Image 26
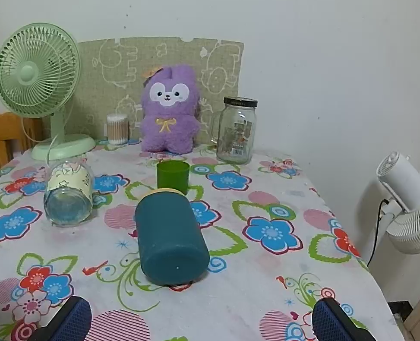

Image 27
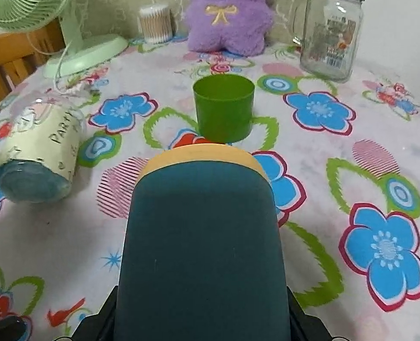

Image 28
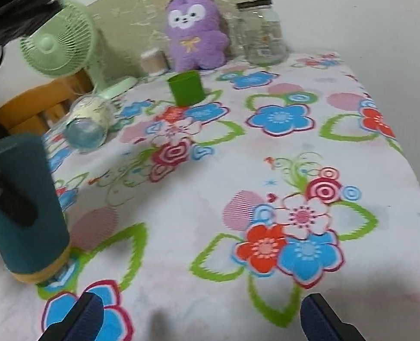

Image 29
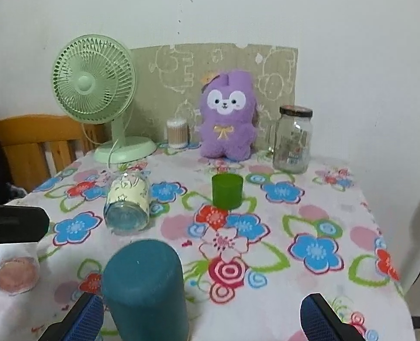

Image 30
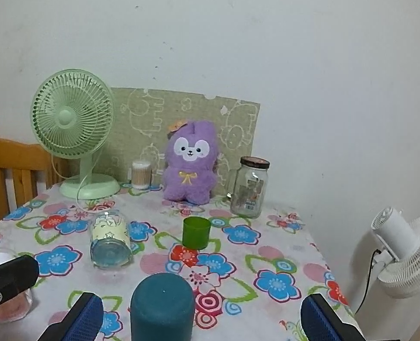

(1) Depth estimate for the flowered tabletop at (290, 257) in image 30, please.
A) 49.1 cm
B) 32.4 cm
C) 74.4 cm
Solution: A)
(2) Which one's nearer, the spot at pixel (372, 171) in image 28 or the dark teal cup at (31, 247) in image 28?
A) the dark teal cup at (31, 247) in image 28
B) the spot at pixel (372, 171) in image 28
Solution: A)
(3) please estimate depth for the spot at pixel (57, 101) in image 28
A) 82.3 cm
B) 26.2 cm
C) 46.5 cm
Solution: A)
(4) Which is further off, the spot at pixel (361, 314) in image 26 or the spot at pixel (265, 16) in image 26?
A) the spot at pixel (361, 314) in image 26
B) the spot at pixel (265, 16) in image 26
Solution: B)
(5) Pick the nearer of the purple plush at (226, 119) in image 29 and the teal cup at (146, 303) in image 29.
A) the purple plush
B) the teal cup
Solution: B)
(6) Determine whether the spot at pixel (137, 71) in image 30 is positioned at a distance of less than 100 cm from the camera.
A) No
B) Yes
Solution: B)
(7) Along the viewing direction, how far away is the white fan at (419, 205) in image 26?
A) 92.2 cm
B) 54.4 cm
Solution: B)
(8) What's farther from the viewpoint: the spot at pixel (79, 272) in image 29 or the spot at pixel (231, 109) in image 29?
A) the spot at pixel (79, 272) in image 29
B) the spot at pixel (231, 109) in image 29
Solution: B)
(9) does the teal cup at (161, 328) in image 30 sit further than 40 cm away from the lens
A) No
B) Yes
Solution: A)
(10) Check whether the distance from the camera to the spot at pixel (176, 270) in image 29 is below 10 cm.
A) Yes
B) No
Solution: B)
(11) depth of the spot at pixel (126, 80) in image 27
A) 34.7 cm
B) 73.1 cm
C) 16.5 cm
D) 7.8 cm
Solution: A)
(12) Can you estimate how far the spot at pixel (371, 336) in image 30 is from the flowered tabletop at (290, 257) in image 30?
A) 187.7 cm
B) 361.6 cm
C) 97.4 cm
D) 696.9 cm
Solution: C)
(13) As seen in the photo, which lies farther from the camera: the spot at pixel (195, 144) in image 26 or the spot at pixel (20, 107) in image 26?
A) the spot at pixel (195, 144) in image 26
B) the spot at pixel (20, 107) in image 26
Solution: A)
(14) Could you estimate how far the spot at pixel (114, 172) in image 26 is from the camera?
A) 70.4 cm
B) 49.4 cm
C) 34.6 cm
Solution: B)
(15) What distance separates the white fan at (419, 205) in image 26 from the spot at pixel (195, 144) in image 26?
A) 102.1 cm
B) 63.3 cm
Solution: B)
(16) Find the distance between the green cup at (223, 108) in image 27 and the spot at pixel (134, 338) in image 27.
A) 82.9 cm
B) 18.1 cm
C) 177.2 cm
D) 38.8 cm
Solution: B)
